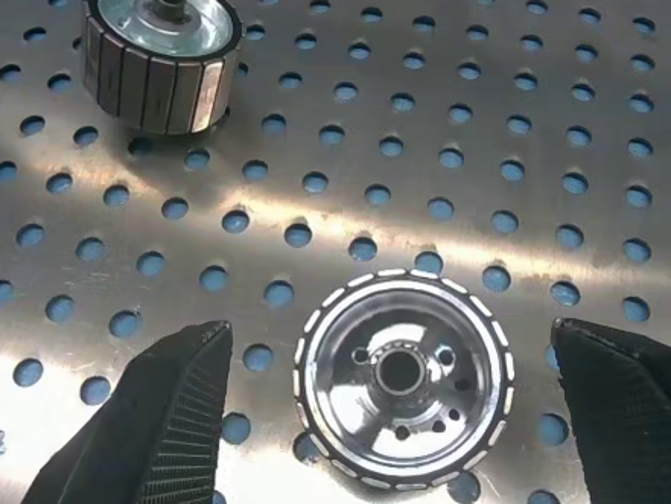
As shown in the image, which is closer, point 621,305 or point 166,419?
point 166,419

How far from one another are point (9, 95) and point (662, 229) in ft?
0.75

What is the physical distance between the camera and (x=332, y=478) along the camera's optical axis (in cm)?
15.3

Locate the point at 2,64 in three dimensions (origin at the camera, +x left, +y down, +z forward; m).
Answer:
(0.122, -0.069, 0.219)

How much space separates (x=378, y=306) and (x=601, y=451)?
0.09 meters

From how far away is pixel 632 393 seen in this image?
7.9 centimetres

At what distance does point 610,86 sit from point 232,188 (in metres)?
0.15

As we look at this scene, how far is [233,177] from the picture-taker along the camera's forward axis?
20.1cm

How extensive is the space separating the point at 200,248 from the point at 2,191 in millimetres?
68

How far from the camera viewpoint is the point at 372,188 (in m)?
0.20

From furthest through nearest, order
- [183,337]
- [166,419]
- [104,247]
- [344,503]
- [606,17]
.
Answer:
1. [606,17]
2. [104,247]
3. [344,503]
4. [183,337]
5. [166,419]

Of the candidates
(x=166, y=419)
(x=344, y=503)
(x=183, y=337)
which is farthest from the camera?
(x=344, y=503)

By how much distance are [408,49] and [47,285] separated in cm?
15.4

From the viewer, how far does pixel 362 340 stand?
0.17m

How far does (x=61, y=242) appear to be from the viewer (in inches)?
7.25

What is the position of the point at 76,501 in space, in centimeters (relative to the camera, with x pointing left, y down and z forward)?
(2.6, 2.5, 5.9)

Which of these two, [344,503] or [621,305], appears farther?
[621,305]

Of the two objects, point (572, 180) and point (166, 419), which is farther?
point (572, 180)

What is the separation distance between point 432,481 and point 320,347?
0.04 m

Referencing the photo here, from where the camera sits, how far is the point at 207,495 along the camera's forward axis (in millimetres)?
84

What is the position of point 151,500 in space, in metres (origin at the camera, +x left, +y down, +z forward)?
(0.020, 0.027, 0.064)

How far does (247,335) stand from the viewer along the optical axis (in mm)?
172

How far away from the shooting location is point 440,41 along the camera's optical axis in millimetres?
236
